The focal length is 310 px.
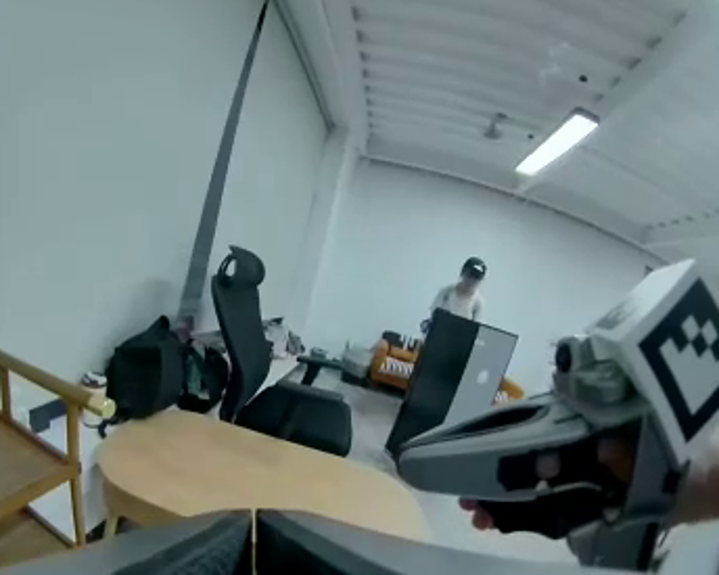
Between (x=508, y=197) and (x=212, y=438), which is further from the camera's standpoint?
(x=508, y=197)

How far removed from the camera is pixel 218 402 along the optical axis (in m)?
1.11

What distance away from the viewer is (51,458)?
0.31 m

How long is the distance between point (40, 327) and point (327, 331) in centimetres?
290.4

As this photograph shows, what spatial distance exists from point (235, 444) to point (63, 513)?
1.899 feet

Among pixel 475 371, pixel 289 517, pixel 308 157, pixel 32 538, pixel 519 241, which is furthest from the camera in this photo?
pixel 519 241

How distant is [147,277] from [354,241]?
103.37 inches

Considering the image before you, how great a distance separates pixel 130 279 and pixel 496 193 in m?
3.68

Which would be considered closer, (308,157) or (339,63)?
(339,63)

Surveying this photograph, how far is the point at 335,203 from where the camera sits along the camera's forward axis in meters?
3.01

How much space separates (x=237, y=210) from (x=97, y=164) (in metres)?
0.90

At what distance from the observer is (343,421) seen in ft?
4.07

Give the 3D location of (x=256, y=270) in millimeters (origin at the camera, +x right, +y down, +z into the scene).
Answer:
(-438, -82, 1320)

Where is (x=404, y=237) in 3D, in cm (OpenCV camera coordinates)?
(48.6, -53.8, 357.3)

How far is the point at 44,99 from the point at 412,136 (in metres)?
3.54

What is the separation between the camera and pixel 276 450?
3.036ft

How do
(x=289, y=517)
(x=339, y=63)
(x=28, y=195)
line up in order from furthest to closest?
(x=339, y=63), (x=28, y=195), (x=289, y=517)

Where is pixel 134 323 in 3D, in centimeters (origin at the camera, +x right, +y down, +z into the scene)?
(-84.2, 11.2, 98.3)

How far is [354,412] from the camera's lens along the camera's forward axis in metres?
2.46

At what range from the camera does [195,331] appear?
138.8cm

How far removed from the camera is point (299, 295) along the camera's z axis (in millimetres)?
2906

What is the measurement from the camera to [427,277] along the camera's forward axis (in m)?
3.53

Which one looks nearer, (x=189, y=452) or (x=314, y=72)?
(x=189, y=452)
